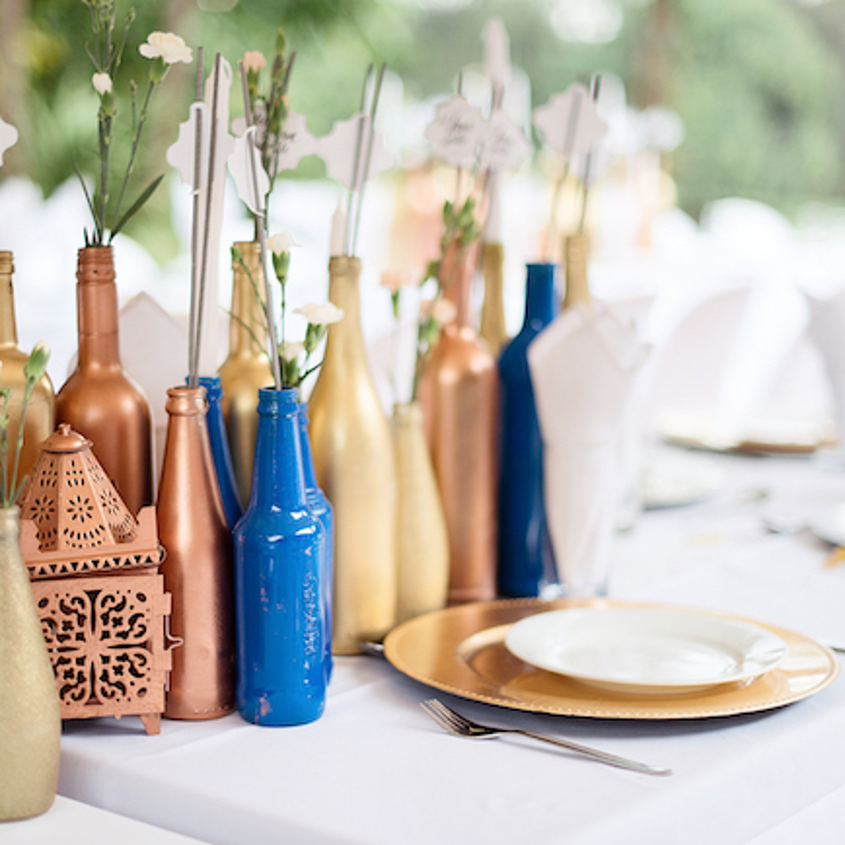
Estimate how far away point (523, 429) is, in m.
1.062
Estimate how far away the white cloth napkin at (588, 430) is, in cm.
100.2
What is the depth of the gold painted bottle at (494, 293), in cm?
112.1
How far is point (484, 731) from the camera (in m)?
0.745
